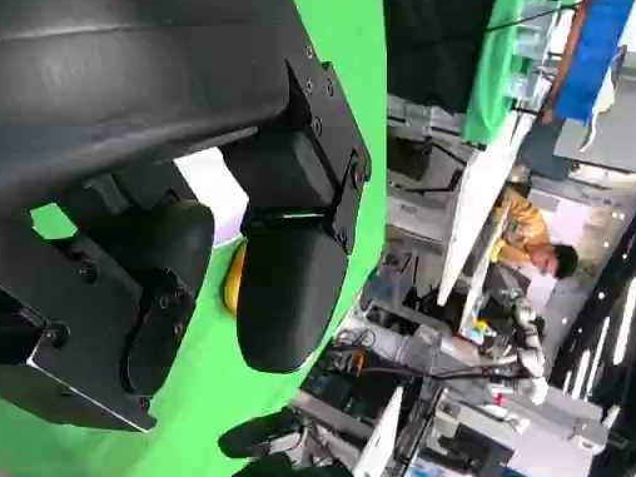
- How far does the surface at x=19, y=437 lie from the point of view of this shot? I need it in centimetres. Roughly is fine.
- Maybe 31 cm.
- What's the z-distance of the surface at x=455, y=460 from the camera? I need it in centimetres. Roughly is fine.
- Looks like 275 cm.
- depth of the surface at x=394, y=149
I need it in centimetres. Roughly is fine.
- It's roughly 275 cm from the lens.
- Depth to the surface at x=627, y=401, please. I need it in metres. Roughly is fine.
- Roughly 4.09 m.
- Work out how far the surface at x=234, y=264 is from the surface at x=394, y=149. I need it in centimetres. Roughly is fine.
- About 238 cm.
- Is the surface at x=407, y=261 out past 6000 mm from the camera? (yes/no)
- No.
